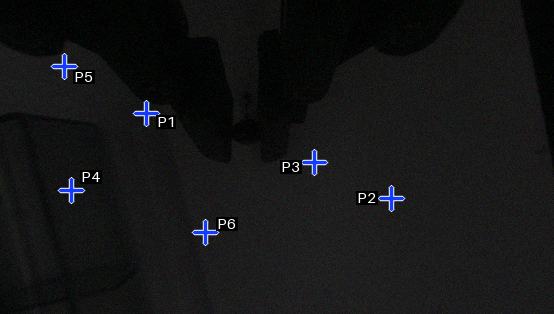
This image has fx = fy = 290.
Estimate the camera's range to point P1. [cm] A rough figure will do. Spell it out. twelve centimetres
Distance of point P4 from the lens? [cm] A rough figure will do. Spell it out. nine centimetres
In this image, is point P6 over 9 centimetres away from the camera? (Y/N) Y
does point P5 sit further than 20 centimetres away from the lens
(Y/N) N
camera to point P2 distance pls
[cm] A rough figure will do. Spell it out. twelve centimetres
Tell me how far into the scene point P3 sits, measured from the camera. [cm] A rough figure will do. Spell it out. twelve centimetres
